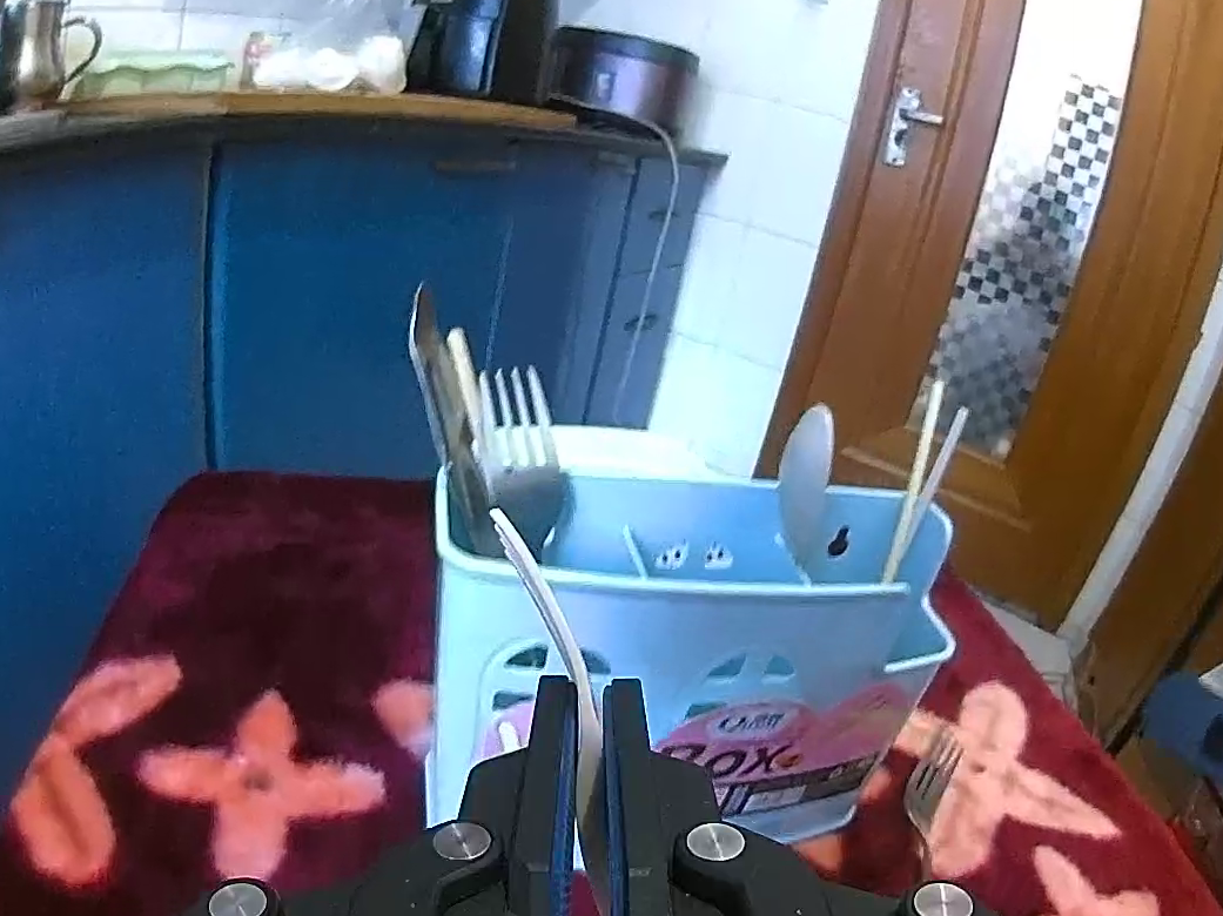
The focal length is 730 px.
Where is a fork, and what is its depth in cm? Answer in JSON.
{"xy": [523, 471], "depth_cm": 22.8}
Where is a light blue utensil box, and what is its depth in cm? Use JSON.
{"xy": [777, 678], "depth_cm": 22.2}
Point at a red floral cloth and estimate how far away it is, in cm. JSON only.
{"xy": [248, 714], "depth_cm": 29.0}
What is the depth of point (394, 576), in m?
0.398
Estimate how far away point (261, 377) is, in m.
0.640
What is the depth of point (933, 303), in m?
1.397
